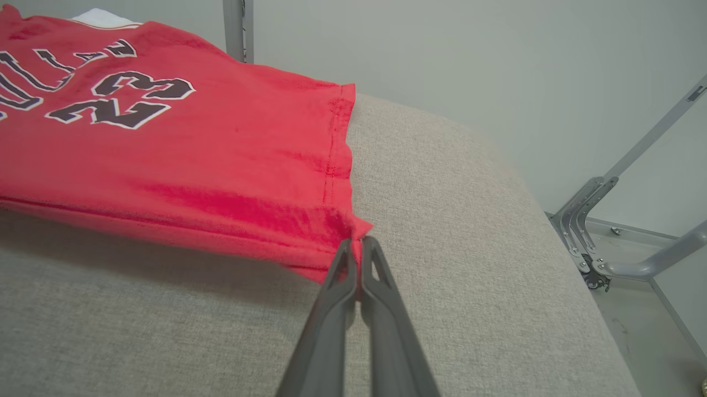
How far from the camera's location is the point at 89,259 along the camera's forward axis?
131 millimetres

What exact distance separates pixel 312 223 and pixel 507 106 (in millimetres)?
692

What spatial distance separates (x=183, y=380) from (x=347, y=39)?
66.3cm

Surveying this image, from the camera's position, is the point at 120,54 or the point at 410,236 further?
the point at 120,54

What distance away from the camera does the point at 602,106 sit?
0.618 metres

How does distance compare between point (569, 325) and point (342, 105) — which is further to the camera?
point (342, 105)

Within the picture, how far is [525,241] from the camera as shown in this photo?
9.41 inches

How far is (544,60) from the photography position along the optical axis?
1.875ft

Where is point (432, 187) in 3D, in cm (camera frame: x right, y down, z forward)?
(7.2, -3.0, 24.9)

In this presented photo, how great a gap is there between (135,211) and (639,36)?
871 millimetres

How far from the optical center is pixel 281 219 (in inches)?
5.79

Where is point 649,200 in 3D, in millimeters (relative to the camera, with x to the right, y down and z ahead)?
(914, -59, 803)

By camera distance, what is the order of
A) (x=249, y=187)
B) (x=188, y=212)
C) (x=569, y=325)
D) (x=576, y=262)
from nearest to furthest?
(x=188, y=212)
(x=249, y=187)
(x=569, y=325)
(x=576, y=262)

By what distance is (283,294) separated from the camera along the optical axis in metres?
0.147

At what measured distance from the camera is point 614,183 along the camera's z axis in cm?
73.4

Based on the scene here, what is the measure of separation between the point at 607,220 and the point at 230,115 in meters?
1.173

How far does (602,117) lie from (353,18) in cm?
62.7

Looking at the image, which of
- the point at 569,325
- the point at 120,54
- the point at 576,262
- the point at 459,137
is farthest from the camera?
the point at 576,262

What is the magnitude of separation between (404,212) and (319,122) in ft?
0.373

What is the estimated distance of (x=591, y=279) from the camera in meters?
0.738

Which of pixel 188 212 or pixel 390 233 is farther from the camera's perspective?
pixel 390 233

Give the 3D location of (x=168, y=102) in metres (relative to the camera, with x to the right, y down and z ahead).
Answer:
(-0.143, -0.090, 0.206)

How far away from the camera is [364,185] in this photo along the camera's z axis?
0.223 m
